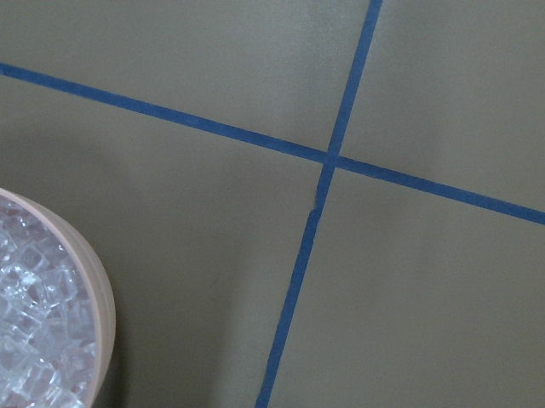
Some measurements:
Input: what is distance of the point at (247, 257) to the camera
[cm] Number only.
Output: 32.8
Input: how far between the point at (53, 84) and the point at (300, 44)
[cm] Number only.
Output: 21.2
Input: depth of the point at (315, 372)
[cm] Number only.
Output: 32.5
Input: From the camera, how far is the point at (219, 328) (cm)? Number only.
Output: 32.7
